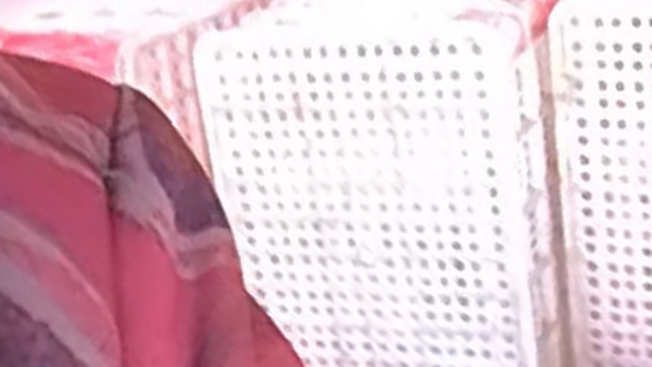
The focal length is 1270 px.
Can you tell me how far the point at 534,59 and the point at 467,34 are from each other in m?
0.110

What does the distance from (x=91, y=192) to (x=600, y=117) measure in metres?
1.131

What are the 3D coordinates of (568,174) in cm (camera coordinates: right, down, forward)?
(25.1, -0.9, 130.6)

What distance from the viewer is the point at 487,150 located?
1228mm

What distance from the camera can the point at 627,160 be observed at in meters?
1.271

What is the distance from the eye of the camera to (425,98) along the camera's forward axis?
123.1cm

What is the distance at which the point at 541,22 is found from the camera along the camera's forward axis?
1272 mm

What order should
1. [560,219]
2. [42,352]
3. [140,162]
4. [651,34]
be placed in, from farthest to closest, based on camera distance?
[560,219]
[651,34]
[140,162]
[42,352]

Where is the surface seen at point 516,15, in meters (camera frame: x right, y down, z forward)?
(0.195, -0.172, 1.292)

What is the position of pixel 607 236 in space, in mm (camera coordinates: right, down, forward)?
(296, 56, 1324)

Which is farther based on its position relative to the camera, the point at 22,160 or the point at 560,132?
the point at 560,132

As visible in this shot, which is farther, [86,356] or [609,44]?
[609,44]

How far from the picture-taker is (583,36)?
1.237 meters

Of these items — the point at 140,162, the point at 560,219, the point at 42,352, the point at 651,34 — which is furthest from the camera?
the point at 560,219

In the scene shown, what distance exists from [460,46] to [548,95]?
5.33 inches

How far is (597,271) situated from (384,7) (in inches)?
14.65

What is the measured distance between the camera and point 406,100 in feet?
4.080

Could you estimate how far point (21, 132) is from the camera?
0.179m

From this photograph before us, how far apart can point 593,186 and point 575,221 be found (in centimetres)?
5.3

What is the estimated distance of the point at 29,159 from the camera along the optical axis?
17.6cm

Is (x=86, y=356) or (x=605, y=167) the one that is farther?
(x=605, y=167)

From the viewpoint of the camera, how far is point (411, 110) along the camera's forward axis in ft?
4.103

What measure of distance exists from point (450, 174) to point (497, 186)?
48 mm
